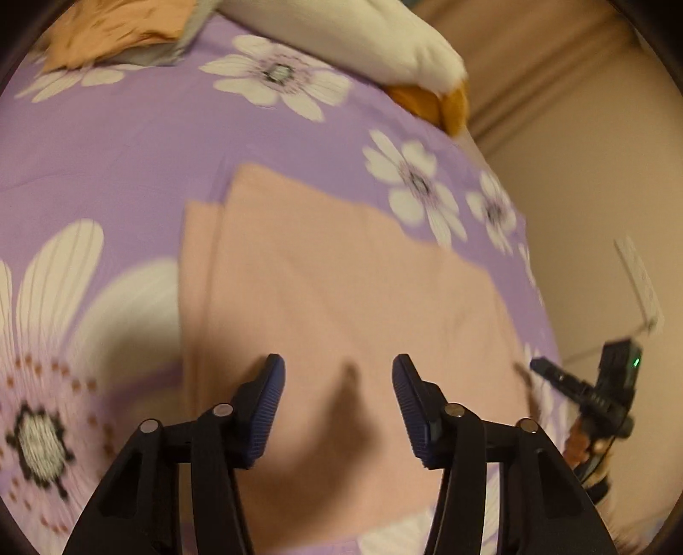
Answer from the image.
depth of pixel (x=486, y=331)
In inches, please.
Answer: 11.7
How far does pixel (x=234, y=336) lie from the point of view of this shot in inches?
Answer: 5.2
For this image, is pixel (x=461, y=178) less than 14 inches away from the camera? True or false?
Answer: False
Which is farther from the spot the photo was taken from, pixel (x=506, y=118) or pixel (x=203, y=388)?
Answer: pixel (x=506, y=118)
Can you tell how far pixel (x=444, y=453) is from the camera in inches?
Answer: 2.4
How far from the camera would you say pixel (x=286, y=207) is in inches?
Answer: 7.8
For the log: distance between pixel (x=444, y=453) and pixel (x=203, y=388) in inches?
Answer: 4.3
